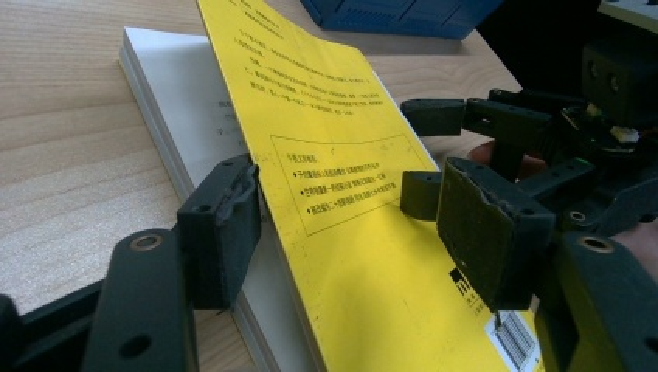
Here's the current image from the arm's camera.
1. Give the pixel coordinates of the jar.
I don't see a jar.
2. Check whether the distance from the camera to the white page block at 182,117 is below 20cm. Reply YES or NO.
YES
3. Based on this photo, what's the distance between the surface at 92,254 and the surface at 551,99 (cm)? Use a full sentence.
The straight-line distance between the surface at 92,254 and the surface at 551,99 is 24.4cm.
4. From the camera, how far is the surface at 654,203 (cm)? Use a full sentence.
The distance between the lens and the surface at 654,203 is 15.1cm.
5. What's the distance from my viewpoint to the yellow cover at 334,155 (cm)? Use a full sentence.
As far as I can tell, the yellow cover at 334,155 is 15.4cm from the camera.
